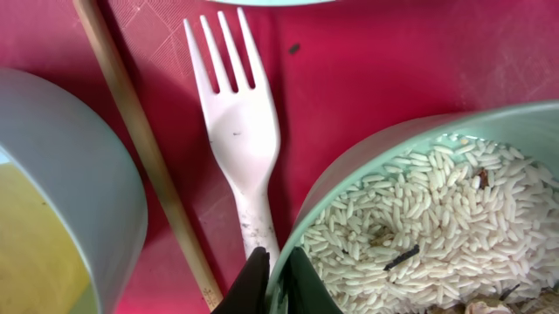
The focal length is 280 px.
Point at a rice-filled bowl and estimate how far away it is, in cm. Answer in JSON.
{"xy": [424, 235], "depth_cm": 10.0}
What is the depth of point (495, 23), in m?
0.08
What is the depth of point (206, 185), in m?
0.11
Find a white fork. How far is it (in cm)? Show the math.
Pixel: (239, 112)
Opposite edges: (212, 148), (279, 132)
Span in the image = √((279 - 212)² + (148 - 132)²) = 69 px
Physical span ≈ 2.4 cm
Distance from the camera = focal length · physical span / span in the image = 280 · 2.4 / 69 = 9.7 cm
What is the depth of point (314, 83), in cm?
9.4
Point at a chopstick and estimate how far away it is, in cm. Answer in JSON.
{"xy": [109, 59], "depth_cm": 9.5}
